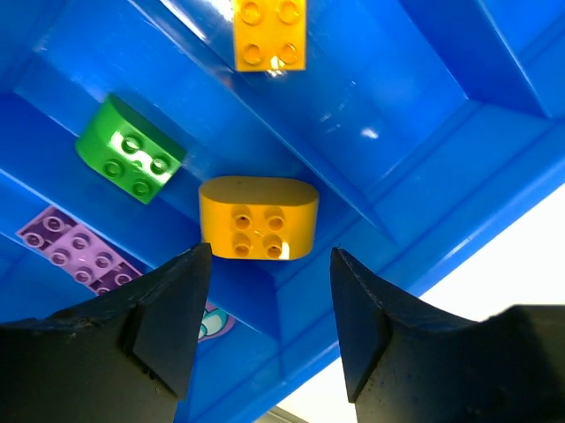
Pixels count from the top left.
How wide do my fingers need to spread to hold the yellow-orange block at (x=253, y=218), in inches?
About 2.3 inches
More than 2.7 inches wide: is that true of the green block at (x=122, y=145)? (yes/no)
No
